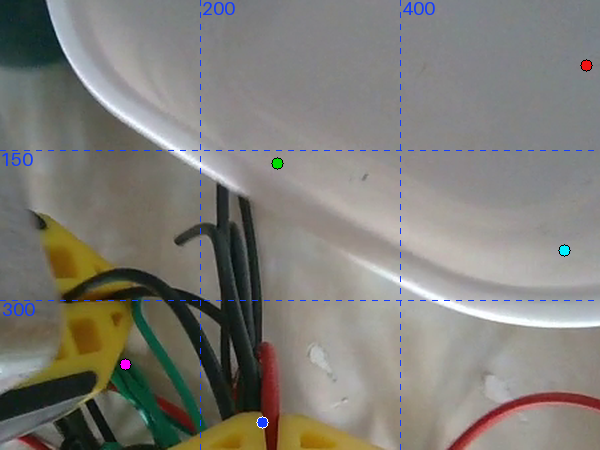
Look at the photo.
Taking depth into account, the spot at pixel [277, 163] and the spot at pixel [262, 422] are 10 cm apart.
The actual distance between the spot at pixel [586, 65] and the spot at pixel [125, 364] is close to 17 cm.
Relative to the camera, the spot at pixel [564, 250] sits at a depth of 15 cm.
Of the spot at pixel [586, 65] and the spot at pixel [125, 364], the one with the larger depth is the spot at pixel [125, 364].
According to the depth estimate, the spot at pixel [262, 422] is 8 cm from the camera.
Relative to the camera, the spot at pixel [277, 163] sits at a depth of 17 cm.
